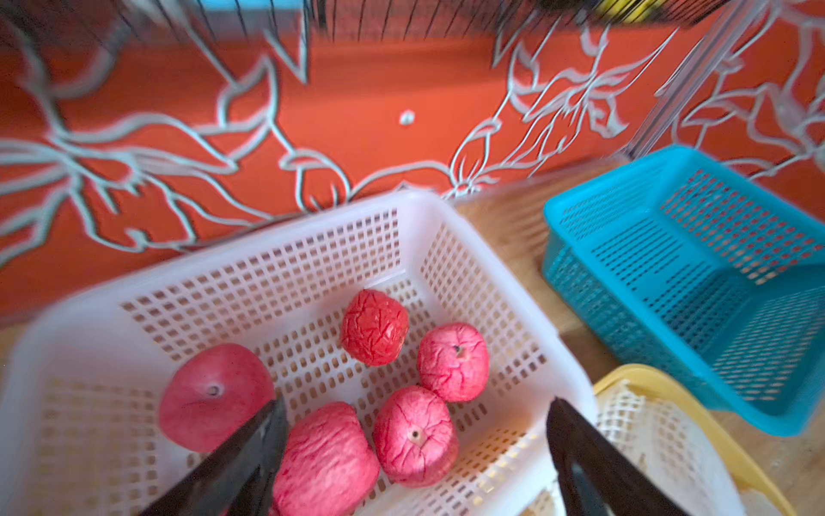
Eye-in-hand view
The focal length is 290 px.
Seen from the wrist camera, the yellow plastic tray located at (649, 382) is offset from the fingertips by 22.0 cm to the right.
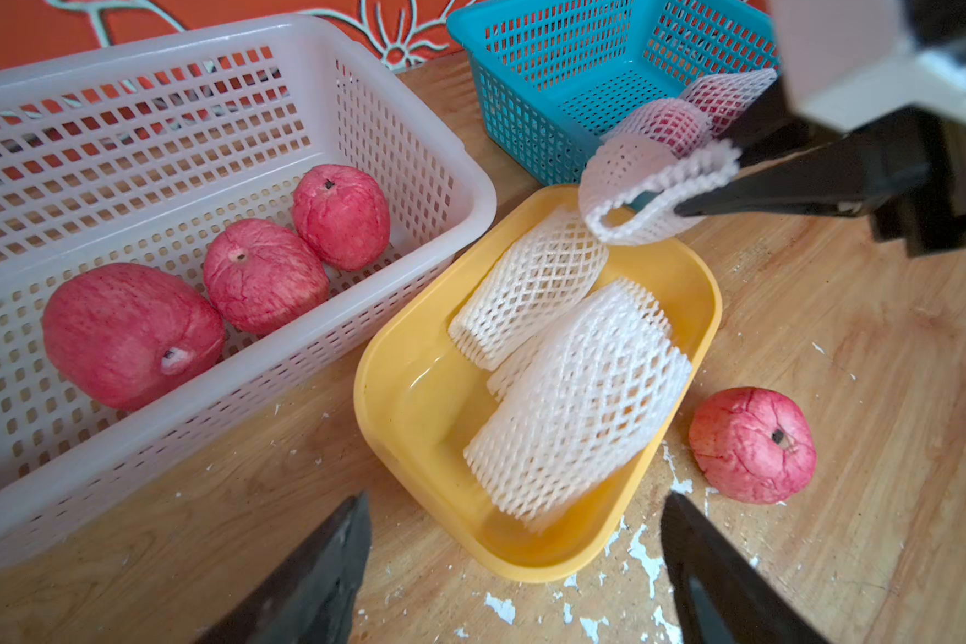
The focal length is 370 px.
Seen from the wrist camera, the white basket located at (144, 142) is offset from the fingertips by 28.0 cm to the left.
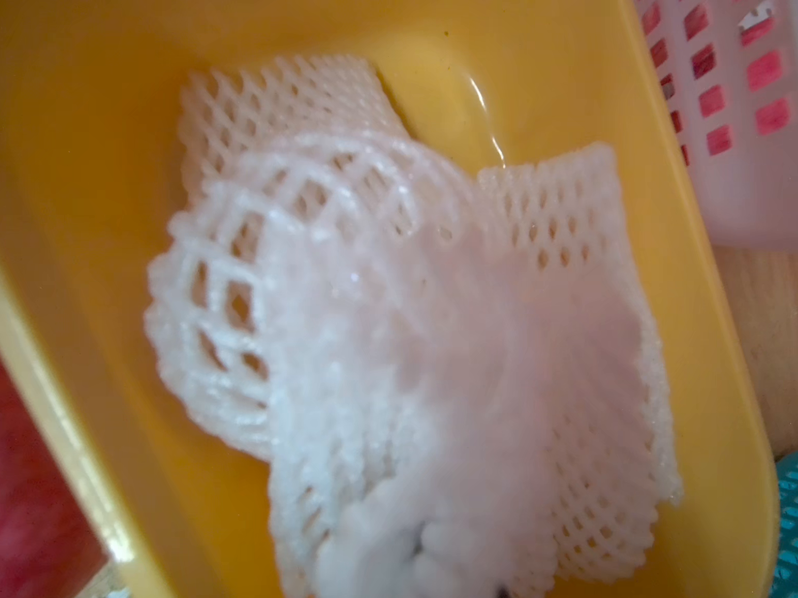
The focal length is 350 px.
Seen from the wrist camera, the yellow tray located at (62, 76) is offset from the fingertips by 7.5 cm to the left.
